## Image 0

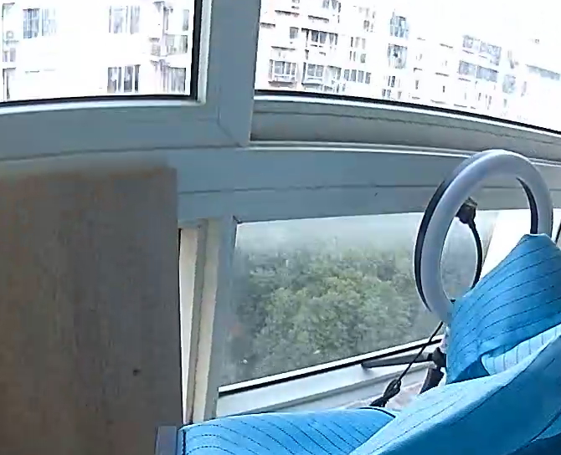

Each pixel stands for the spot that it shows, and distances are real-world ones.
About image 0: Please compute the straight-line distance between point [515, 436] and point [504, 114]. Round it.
around 0.83 m
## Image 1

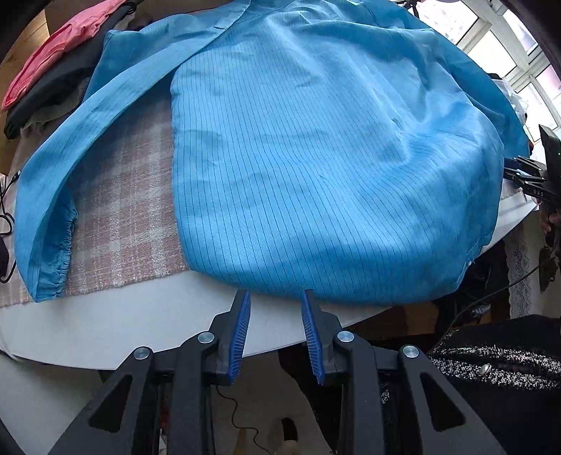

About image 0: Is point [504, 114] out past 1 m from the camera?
no
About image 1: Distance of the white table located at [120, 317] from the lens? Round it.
around 0.14 m
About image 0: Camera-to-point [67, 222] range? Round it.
around 0.47 m
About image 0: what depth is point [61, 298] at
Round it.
around 0.49 m
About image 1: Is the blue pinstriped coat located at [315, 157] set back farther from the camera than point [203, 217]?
yes
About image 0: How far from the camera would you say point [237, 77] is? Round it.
around 0.54 m
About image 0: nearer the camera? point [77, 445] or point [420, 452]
point [420, 452]
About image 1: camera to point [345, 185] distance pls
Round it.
around 0.20 m
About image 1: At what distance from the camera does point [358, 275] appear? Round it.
around 0.16 m
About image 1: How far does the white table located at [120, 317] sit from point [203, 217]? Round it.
around 0.12 m
